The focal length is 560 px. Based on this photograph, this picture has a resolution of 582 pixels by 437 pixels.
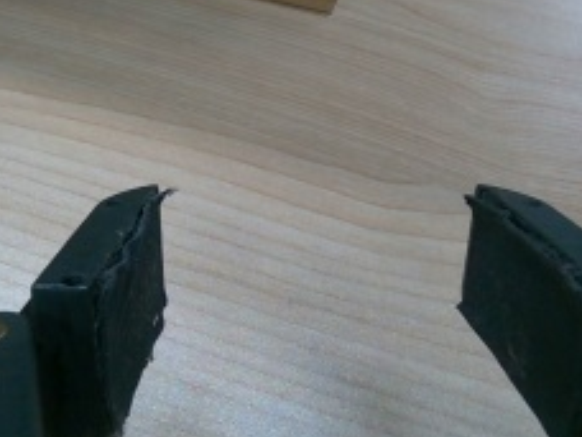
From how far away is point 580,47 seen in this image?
21.5 cm

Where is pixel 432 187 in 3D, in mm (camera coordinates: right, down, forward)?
(42, -9, 168)

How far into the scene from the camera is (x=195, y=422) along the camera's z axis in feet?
0.41

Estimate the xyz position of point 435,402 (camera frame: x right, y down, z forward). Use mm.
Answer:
(33, 42, 131)

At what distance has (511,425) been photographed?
130 mm

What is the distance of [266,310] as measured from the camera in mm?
141

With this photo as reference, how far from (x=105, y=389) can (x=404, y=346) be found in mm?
87

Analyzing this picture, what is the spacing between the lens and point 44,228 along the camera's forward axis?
0.15 meters

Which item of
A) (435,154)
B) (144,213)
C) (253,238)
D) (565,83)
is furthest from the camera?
(565,83)

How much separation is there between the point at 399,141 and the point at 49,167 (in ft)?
0.36

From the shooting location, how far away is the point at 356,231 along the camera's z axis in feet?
0.52

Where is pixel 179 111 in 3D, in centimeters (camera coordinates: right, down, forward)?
(-3.7, -3.5, 17.9)

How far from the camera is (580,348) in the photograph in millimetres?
74

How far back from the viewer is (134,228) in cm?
8.1

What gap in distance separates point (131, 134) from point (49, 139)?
2.5 cm

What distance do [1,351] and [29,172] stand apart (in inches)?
4.51

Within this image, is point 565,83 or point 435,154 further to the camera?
point 565,83

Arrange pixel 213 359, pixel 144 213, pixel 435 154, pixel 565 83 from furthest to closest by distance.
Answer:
pixel 565 83 → pixel 435 154 → pixel 213 359 → pixel 144 213

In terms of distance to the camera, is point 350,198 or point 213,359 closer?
point 213,359

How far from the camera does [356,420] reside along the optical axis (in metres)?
0.13

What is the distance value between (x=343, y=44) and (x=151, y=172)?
0.09 meters

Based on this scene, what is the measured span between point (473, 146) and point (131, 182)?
108 mm
